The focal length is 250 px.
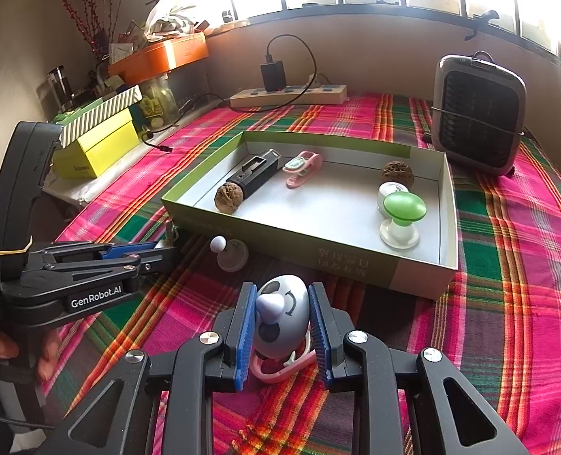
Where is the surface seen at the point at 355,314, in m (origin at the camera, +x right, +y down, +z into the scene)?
(0.048, 0.055, 0.147)

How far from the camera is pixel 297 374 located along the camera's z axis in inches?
4.93

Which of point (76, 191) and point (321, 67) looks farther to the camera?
point (321, 67)

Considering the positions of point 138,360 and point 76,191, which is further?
point 76,191

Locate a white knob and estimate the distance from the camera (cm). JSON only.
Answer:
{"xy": [229, 253], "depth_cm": 18.2}

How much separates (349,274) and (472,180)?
195 mm

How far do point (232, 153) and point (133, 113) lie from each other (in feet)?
1.588

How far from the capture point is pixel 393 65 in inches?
16.46

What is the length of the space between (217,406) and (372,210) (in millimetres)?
193

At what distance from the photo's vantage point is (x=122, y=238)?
243 millimetres

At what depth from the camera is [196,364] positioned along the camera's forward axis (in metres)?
0.065

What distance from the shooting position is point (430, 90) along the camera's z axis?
16.35 inches

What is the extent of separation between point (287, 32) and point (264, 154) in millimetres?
428

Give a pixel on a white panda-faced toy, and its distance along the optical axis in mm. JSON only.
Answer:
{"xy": [281, 315], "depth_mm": 108}

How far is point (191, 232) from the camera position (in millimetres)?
228

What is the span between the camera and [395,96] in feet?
1.483

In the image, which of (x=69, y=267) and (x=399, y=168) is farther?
(x=399, y=168)

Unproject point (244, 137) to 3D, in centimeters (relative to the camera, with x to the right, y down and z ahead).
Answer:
(-4.6, -11.4, 29.9)

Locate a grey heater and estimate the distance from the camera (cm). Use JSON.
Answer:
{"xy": [477, 114], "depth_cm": 18.5}

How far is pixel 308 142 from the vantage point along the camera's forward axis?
0.269 meters

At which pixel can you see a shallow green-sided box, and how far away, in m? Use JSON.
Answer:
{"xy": [281, 239], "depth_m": 0.168}
